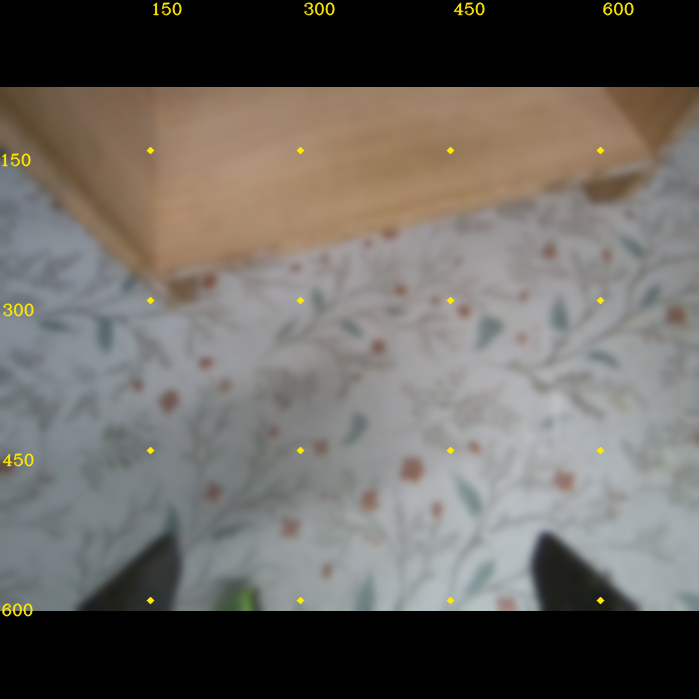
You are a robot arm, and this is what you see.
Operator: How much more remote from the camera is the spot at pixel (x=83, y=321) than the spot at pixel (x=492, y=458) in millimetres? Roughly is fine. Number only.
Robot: 69
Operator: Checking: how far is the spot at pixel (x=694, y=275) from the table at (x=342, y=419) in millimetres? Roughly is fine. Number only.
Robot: 315
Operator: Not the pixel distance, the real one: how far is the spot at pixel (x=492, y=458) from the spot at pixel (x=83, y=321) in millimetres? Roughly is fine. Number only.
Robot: 361
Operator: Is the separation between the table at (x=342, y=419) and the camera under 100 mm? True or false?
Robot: False
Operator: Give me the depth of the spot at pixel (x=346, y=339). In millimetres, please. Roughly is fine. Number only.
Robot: 297
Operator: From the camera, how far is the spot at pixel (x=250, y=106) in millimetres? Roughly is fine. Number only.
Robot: 312
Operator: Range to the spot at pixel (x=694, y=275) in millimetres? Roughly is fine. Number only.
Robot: 293
